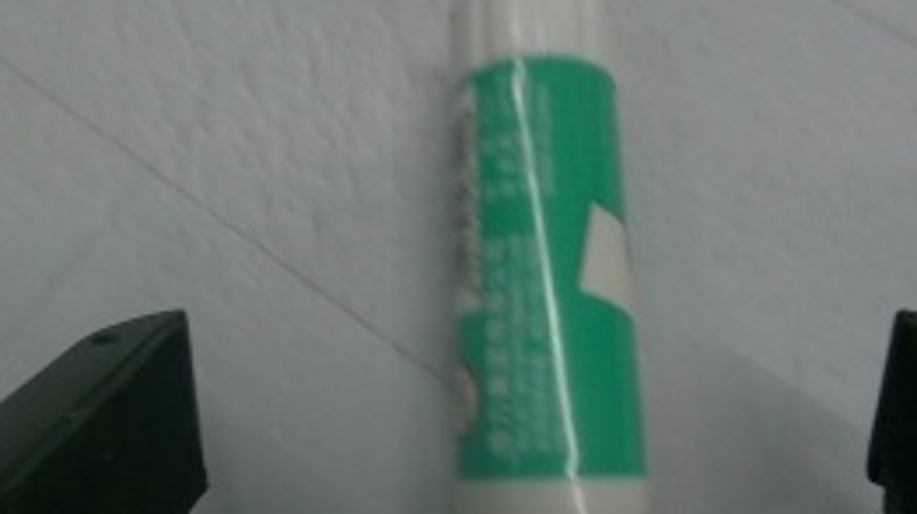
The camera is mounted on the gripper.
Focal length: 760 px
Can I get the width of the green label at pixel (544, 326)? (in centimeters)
2.2 cm
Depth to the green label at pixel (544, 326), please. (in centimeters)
9.6 cm
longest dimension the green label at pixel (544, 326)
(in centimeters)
5.6 cm
